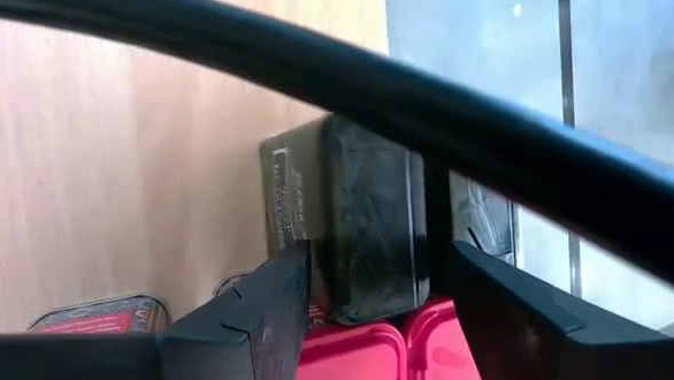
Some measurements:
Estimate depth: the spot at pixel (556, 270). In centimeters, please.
163.2 cm
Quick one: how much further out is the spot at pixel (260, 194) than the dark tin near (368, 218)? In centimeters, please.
6.9 cm
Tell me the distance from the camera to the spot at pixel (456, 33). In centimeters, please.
134.5 cm
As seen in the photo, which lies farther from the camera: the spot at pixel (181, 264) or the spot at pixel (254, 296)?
the spot at pixel (181, 264)
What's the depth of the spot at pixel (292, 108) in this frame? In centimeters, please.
17.4 cm
